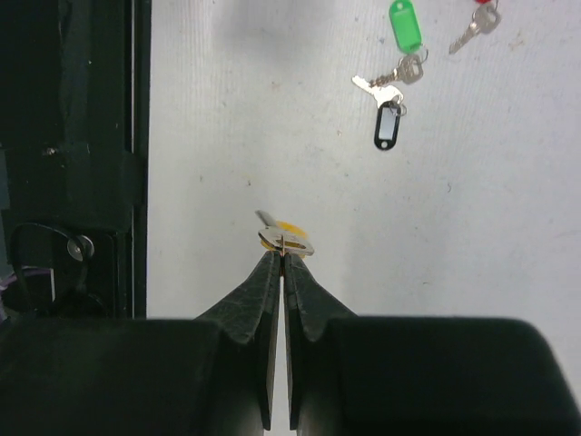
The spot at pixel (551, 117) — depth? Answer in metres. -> 0.350 m.
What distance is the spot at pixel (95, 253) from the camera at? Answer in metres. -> 0.389 m.
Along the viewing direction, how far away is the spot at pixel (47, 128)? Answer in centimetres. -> 36.5 cm.
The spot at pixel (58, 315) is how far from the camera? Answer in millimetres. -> 343 mm.
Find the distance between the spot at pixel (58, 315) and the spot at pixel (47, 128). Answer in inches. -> 7.5 in.
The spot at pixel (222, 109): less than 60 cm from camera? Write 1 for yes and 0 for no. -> 1
